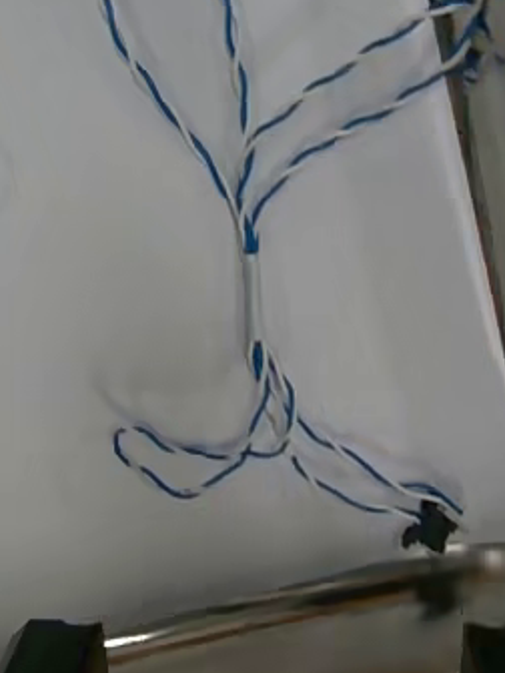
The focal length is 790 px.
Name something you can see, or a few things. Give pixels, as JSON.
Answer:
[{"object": "cable", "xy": [245, 223]}]

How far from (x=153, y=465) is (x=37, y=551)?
4.0cm

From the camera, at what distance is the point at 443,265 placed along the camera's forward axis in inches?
7.05

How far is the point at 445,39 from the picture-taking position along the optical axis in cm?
15.9

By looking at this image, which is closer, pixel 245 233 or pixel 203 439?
pixel 245 233

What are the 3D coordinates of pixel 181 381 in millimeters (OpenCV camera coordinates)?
(-17, 10, 190)

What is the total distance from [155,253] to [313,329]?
4.1 cm

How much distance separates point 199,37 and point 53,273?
0.061m

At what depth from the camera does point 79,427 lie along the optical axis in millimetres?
195

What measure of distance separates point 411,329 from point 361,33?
0.068 m

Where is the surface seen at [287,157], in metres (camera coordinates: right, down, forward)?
(0.008, -0.039, 0.169)

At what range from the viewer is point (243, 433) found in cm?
19.6

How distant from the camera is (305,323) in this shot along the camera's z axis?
185 mm

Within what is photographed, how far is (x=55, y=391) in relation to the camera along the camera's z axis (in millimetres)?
191

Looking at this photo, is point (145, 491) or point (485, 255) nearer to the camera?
point (485, 255)

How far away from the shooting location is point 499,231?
171 mm

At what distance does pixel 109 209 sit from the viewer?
0.567 feet

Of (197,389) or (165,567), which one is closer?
(197,389)
